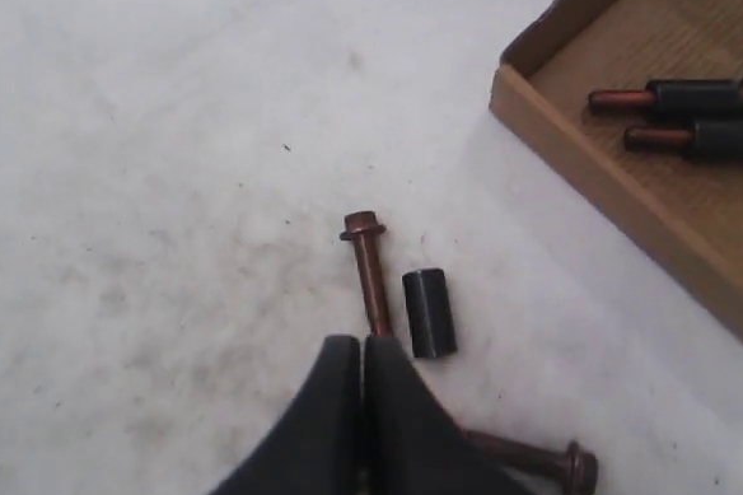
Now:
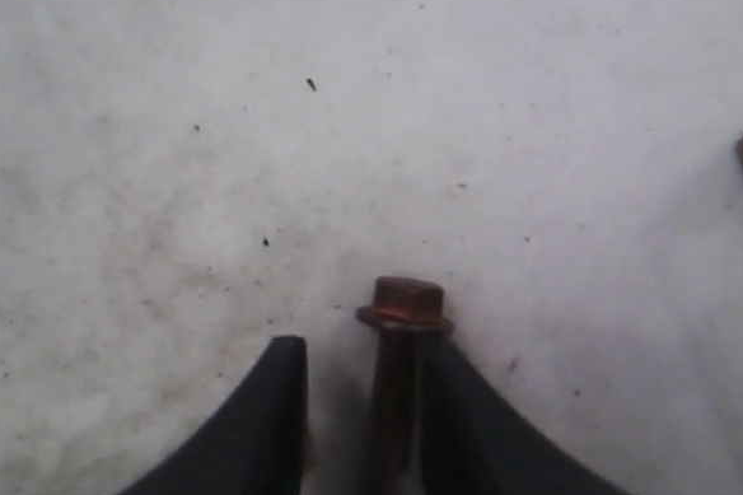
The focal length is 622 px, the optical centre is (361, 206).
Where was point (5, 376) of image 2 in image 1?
[184, 326]
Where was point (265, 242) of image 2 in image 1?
[287, 222]
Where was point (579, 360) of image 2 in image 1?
[452, 227]
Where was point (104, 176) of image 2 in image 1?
[203, 220]
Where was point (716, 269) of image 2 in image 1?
[501, 164]
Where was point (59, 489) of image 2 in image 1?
[225, 371]
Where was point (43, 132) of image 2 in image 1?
[169, 210]
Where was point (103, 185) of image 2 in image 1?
[204, 224]
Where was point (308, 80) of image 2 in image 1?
[284, 146]
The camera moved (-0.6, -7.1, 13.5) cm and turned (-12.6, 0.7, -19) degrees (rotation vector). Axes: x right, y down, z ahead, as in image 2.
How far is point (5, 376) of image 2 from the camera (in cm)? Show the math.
Match in image 1: (184, 326)
Lens distortion: small
Without the rotation = (184, 326) rotated by (12.6, -0.7, 19) degrees = (170, 126)
Parallax in y = 126 - 376 = -250 px
Pixels from centre = 126 - 206 = -80 px
Depth = (focal length * move down - pixels from centre * move ahead) / parallax = (622 * (-7.1) - (-80) * 13.5) / (-250) = (-4416.2 - (-1080)) / (-250) = -3336.2 / (-250) = 13.3 cm
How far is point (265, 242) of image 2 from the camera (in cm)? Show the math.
Match in image 1: (287, 222)
Lens distortion: small
Without the rotation = (287, 222) rotated by (12.6, -0.7, 19) degrees = (299, 59)
Parallax in y = 59 - 242 = -183 px
Pixels from centre = 59 - 206 = -147 px
Depth = (focal length * move down - pixels from centre * move ahead) / parallax = (622 * (-7.1) - (-147) * 13.5) / (-183) = (-4416.2 - (-1984.5)) / (-183) = -2431.7 / (-183) = 13.3 cm
